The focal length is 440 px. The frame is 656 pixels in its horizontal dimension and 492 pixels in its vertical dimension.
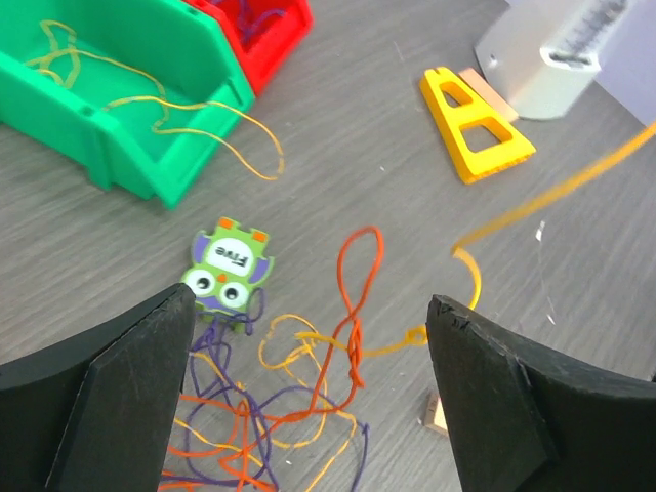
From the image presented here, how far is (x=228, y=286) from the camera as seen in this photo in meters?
0.287

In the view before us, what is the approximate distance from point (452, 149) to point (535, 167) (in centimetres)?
10.4

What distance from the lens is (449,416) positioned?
0.124 metres

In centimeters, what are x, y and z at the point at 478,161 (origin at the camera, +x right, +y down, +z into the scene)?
(14.1, -7.9, 41.8)

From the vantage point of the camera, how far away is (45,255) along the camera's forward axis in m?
0.278

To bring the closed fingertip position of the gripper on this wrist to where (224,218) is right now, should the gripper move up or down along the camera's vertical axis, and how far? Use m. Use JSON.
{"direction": "up", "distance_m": 0.038}

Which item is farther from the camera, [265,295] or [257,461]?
[265,295]

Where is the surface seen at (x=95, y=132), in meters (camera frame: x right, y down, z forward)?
(-0.134, -0.065, 0.251)

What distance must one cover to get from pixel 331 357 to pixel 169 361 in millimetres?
195

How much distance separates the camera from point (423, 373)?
32.3 centimetres

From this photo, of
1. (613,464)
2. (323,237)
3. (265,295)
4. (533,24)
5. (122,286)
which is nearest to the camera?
(613,464)

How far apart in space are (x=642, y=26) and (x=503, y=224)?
37.5 cm

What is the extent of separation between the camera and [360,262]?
0.348 metres

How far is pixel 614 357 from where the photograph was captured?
383 millimetres

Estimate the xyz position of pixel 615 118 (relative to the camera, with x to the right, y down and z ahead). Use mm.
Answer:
(358, -159, 555)

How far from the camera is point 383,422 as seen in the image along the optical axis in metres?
0.297

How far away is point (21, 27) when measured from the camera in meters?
0.315

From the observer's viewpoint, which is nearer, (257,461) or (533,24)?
(257,461)

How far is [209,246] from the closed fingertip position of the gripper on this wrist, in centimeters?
16.5

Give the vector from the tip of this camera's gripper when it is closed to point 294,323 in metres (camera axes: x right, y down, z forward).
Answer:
(-0.017, 0.035, 0.160)

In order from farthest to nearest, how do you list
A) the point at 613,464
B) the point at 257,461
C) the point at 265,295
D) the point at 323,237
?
the point at 323,237 → the point at 265,295 → the point at 257,461 → the point at 613,464

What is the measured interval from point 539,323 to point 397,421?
160mm

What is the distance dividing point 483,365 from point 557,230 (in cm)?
38.4

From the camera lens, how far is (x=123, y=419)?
9.4 centimetres

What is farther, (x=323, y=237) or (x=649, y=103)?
(x=649, y=103)

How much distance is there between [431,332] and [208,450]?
180 mm

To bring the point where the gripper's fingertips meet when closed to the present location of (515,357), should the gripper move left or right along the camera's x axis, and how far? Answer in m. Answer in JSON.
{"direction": "right", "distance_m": 0.043}
